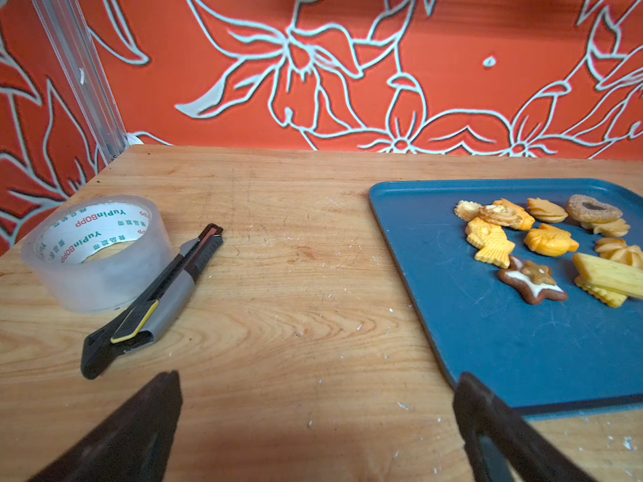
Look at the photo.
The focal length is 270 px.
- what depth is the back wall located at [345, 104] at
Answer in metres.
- Approximately 0.458 m.
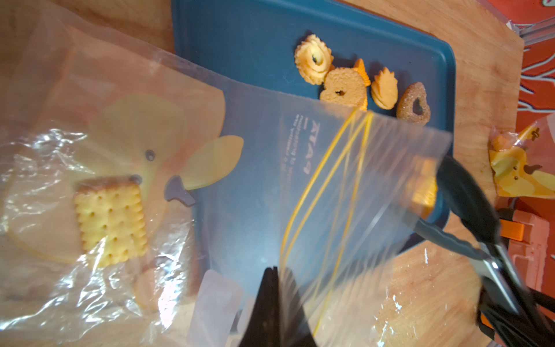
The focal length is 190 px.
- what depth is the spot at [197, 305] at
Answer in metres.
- Approximately 0.155 m.
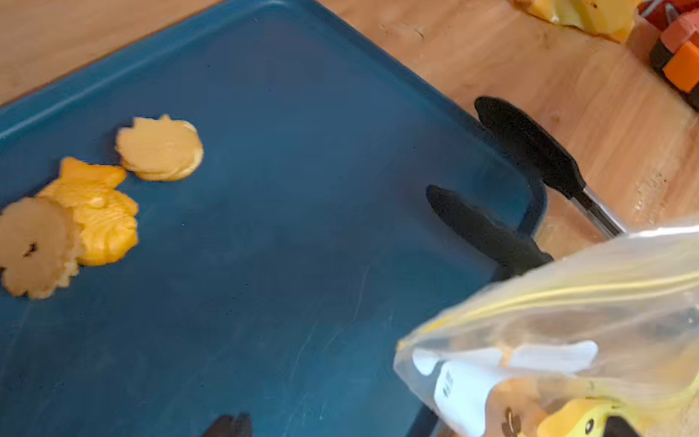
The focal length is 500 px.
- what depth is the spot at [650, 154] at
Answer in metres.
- Approximately 0.407 m.
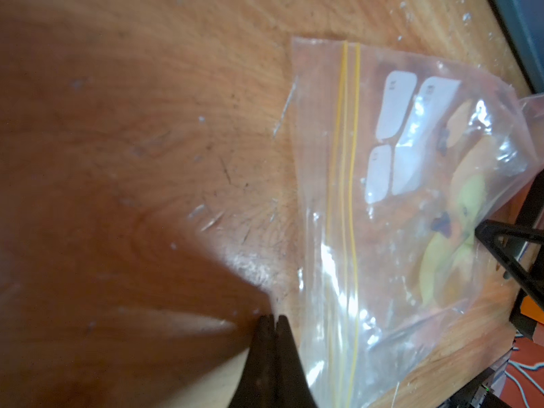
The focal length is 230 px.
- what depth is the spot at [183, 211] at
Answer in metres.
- Approximately 0.068 m.
